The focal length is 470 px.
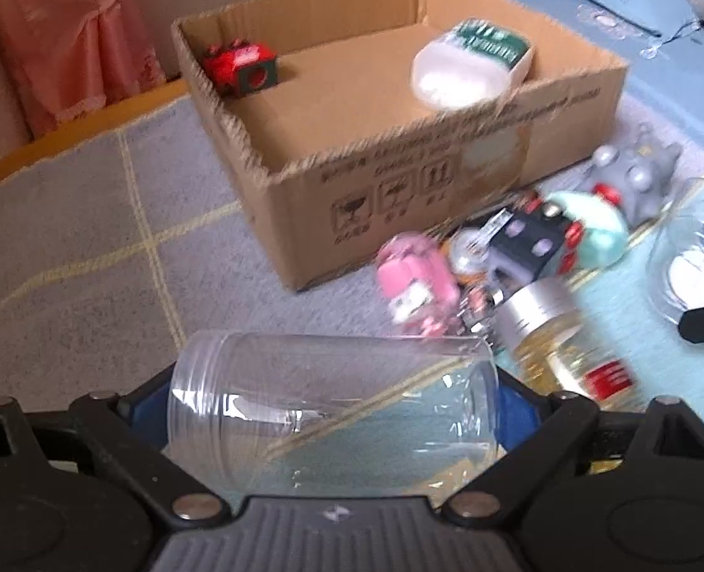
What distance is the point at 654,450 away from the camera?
0.237ft

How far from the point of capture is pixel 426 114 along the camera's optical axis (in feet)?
1.02

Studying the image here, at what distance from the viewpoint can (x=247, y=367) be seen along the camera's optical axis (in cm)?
12.2

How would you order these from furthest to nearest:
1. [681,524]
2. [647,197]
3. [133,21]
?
[133,21], [647,197], [681,524]

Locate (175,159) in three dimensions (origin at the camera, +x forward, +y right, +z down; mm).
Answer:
(314, -127, -90)

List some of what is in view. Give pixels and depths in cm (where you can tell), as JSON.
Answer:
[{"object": "clear jar", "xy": [335, 414]}, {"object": "cardboard box", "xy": [405, 173], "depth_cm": 21.5}, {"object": "white-green pack", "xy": [471, 62], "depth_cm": 27.6}, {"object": "red toy", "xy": [244, 67], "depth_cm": 32.0}, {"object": "blue sheet", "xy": [690, 72], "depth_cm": 63.4}, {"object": "blanket", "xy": [88, 236], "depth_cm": 26.9}]

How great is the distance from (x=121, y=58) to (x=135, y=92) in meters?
0.06

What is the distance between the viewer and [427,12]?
41.2cm

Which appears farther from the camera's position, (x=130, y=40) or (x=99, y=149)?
(x=130, y=40)

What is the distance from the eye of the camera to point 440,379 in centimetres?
12.5

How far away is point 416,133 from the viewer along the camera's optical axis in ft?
0.65

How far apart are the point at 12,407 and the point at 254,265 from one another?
0.594ft

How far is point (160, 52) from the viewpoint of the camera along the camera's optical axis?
2.982 feet

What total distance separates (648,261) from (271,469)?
9.77 inches

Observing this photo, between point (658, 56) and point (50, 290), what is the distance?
96.3 centimetres

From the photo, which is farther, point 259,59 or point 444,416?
point 259,59

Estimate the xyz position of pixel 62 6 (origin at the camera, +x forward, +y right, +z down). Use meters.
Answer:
(0.498, -0.420, -0.401)

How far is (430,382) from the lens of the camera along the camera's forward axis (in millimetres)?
125
